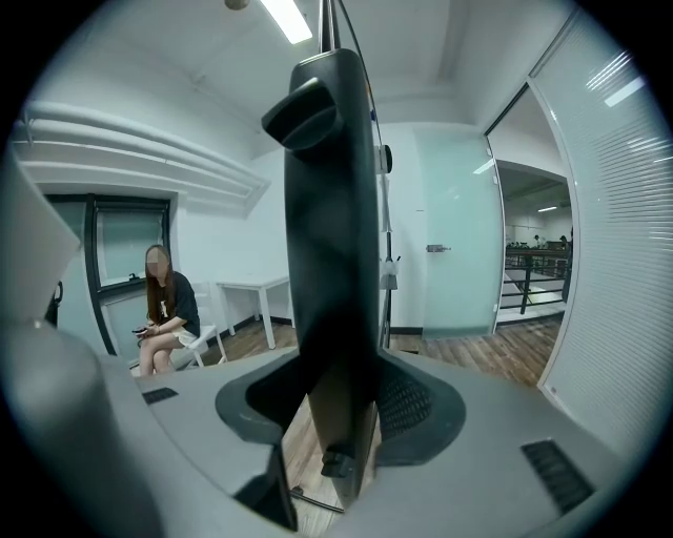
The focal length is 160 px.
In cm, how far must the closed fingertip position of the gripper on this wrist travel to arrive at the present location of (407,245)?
174.0

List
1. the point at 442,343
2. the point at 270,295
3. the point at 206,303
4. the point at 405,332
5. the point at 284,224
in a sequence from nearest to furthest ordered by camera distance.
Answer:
the point at 206,303
the point at 442,343
the point at 405,332
the point at 284,224
the point at 270,295

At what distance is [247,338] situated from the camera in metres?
1.85

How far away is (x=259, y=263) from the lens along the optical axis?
2265 mm

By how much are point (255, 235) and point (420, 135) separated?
259.2 centimetres

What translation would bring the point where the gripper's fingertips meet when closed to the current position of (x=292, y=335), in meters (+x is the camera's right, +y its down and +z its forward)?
(-0.579, 0.815, 1.845)

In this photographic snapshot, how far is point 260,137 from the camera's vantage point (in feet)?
6.75

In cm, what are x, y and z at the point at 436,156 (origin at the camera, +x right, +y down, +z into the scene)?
(110.5, -126.6, 137.3)

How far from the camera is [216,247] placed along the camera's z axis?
5.861 ft

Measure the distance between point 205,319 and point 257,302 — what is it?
1127 millimetres

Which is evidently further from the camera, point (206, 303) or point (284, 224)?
point (284, 224)

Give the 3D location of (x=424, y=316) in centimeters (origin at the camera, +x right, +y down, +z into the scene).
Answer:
(100.5, 54.9, 167.1)

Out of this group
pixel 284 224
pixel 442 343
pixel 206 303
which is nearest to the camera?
pixel 206 303

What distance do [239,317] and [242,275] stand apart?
2.166 ft

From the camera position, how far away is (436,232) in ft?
4.96

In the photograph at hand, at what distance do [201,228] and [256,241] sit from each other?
0.80m

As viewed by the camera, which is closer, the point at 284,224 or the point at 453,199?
the point at 453,199

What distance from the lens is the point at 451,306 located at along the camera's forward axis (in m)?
1.55

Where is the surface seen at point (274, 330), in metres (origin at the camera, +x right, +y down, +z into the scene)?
(-0.892, 0.869, 2.097)

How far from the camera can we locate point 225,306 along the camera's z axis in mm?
1878

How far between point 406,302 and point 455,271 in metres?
0.65

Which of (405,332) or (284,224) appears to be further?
(284,224)

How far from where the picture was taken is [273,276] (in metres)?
1.89

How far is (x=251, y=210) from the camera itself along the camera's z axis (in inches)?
86.67

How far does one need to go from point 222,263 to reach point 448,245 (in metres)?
2.78

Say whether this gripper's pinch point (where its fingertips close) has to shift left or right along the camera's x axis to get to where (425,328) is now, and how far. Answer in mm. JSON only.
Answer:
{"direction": "right", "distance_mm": 1048}

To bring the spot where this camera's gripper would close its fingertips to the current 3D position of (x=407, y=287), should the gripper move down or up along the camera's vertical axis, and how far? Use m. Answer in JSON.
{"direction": "down", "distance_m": 0.148}
